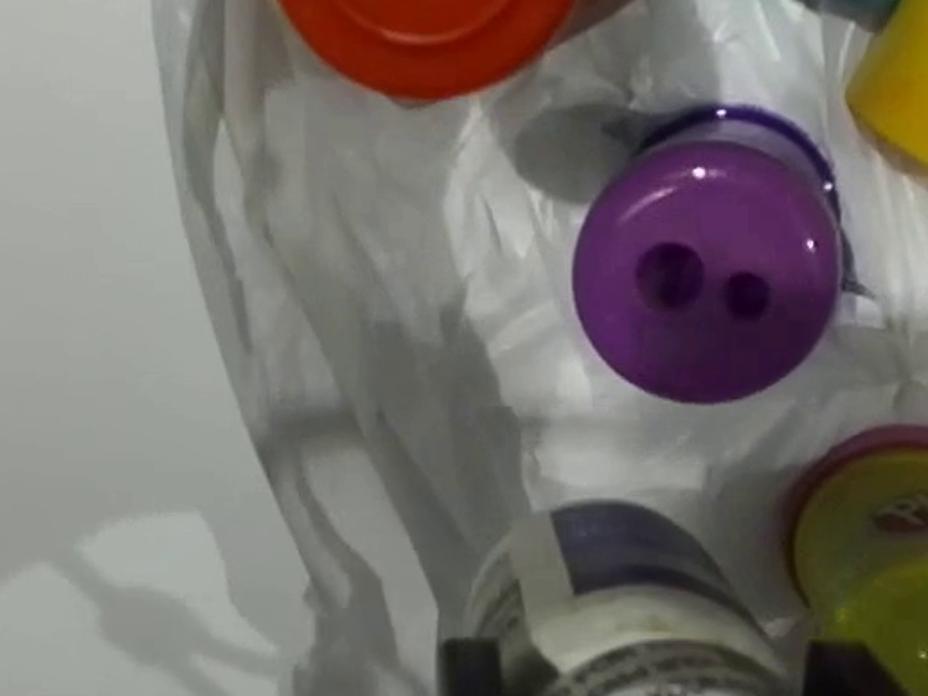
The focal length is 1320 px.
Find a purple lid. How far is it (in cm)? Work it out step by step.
Position in the image: (713, 245)
Endpoints: (629, 163), (798, 365)
Size in the image = √((798 - 629)² + (365 - 163)²) = 263 px
True size ≈ 4.4 cm
Depth = focal length × true size / size in the image = 1320 × 4.4 / 263 = 22.1 cm
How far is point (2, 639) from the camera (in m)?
0.367
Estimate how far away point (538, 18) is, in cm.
16.7
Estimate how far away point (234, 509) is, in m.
0.335
